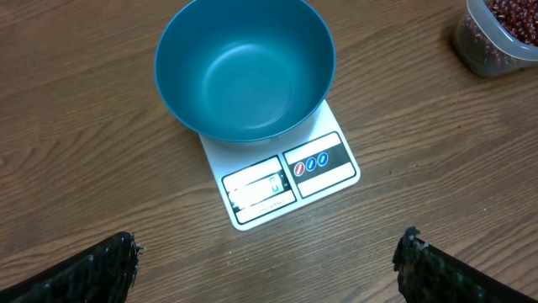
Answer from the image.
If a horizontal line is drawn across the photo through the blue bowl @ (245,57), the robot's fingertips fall below it.
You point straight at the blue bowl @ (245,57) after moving 2.8 cm left and 3.1 cm up.
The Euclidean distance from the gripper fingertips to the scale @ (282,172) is 20.6 cm.
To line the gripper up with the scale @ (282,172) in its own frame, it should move 1.4 cm right and 8.0 cm down.
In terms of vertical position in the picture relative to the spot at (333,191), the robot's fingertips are further down.
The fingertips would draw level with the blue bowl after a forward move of 26.1 cm.
